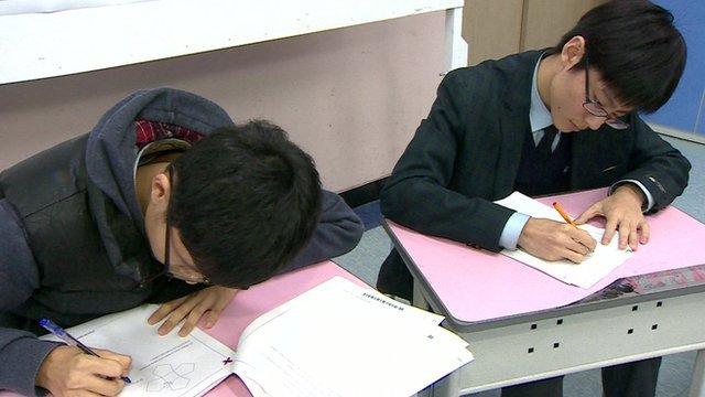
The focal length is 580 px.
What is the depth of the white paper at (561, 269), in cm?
111.9
